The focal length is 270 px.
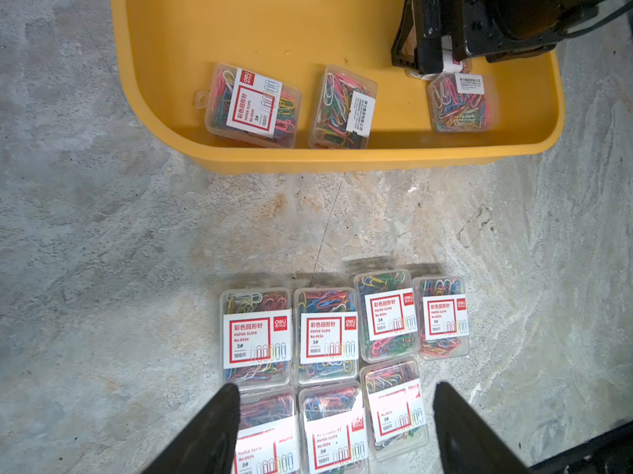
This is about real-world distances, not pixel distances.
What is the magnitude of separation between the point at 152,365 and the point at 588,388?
0.452 metres

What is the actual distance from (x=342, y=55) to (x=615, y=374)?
473 millimetres

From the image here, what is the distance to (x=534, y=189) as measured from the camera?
304 mm

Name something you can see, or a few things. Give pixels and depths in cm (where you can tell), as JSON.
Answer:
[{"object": "paper clips", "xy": [388, 315], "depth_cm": 22.0}, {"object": "yellow storage box", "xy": [157, 82]}]

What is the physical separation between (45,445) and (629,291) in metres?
0.605

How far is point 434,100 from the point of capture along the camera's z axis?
0.897 feet

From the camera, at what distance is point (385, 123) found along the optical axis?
0.886 ft

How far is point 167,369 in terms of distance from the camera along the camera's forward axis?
0.206 meters

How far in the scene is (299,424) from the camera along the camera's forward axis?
0.202 m

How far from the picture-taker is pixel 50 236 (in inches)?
7.94

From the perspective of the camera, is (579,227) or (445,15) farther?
(579,227)

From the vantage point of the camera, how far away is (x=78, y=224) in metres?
0.206

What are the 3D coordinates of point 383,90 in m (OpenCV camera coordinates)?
(0.070, -0.142, 0.274)

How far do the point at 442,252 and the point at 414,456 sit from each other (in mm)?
183

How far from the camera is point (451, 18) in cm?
19.4

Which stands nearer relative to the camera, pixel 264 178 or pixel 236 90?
pixel 236 90

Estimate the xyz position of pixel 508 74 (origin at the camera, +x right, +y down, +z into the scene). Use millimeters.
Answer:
(210, -167, 279)

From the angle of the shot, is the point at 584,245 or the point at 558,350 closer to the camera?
the point at 558,350
